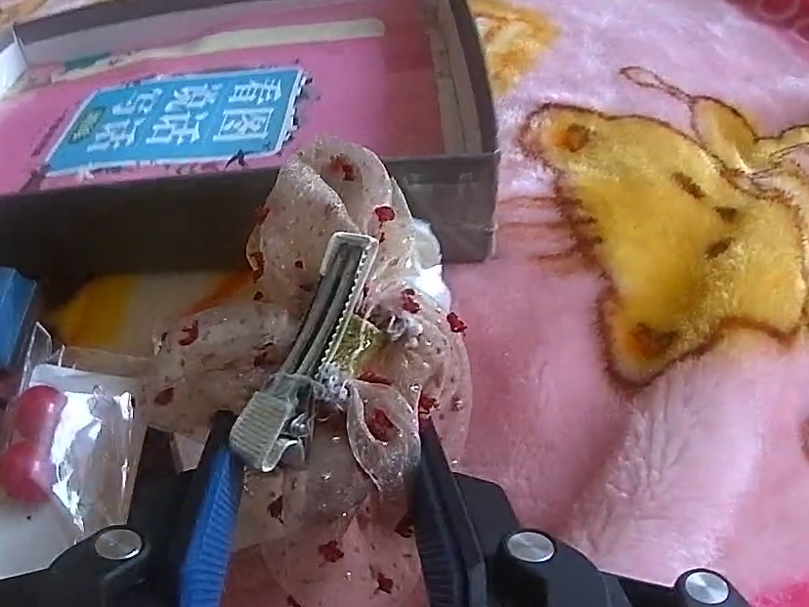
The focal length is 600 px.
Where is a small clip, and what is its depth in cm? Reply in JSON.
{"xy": [271, 432], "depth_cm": 10.4}
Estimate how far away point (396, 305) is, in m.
0.12
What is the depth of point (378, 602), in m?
0.11
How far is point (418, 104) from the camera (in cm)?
26.1
